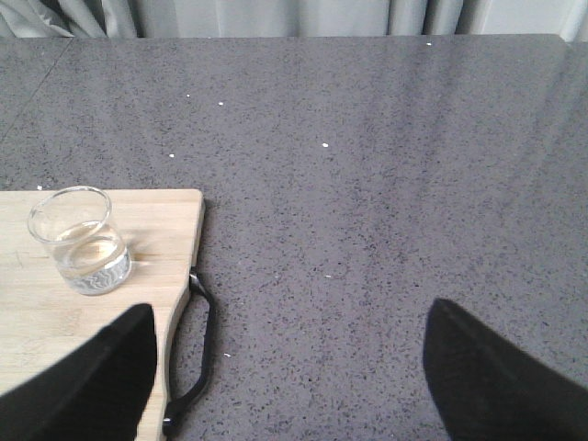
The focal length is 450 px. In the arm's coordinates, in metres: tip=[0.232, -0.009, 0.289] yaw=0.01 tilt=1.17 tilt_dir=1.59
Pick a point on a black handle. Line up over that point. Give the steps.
Black handle: at (176, 406)
Where the gripper would land: below the image
Gap right in the image ≈ -0.077 m
Gap up in the image ≈ 0.051 m
Image right, in the arm's axes = (cos(yaw), sin(yaw)) = (cos(0.01), sin(0.01)) = (1.000, 0.010)
Image up, in the arm's axes = (-sin(yaw), cos(yaw)) = (-0.010, 1.000)
Move = gap right · image right + gap up · image up = -0.077 · (1.000, 0.010) + 0.051 · (-0.010, 1.000) = (-0.078, 0.050) m
Goal = tip + move = (0.232, -0.009) + (-0.078, 0.050) = (0.154, 0.041) m
Length of the move = √((-0.078)² + 0.050²) = 0.093 m
Already lined up (within 0.02 m)? 0.093 ≥ 0.02, so no
